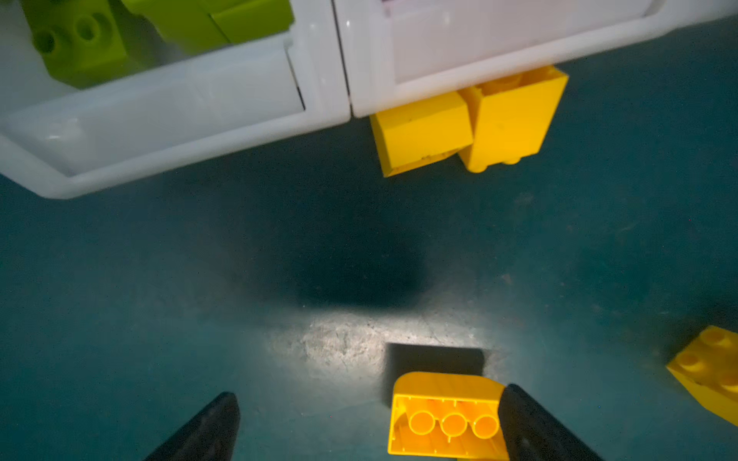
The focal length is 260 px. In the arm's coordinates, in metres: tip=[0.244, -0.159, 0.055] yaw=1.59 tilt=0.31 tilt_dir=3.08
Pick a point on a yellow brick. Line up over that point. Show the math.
Yellow brick: at (424, 130)
Where the gripper would land: (358, 336)
Offset right in the picture ~ 0.024 m
Offset up in the picture ~ 0.092 m
Picture right, in the arm's axes = (cos(yaw), sin(yaw)) = (cos(1.59), sin(1.59)) = (-0.019, 1.000)
Picture up, in the arm's axes = (-sin(yaw), cos(yaw)) = (-1.000, -0.019)
Move = offset right * picture right + offset up * picture up = 0.024 * (-0.019, 1.000) + 0.092 * (-1.000, -0.019) = (-0.092, 0.022) m
Goal = tip + move = (0.244, -0.159) + (-0.092, 0.022) = (0.152, -0.137) m
Distance to move = sqrt((-0.092)**2 + 0.022**2) = 0.095 m
Already lined up (within 0.02 m)? 0.095 >= 0.02, so no
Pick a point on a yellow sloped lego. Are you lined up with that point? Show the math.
Yellow sloped lego: at (444, 423)
Where the gripper would land: (358, 336)
Offset right in the picture ~ 0.041 m
Offset up in the picture ~ -0.033 m
Picture right, in the arm's axes = (cos(yaw), sin(yaw)) = (cos(1.59), sin(1.59)) = (-0.019, 1.000)
Picture up, in the arm's axes = (-sin(yaw), cos(yaw)) = (-1.000, -0.019)
Move = offset right * picture right + offset up * picture up = 0.041 * (-0.019, 1.000) + (-0.033) * (-1.000, -0.019) = (0.032, 0.042) m
Goal = tip + move = (0.244, -0.159) + (0.032, 0.042) = (0.276, -0.117) m
Distance to move = sqrt(0.032**2 + 0.042**2) = 0.053 m
Lined up (within 0.02 m)? 0.053 >= 0.02, so no
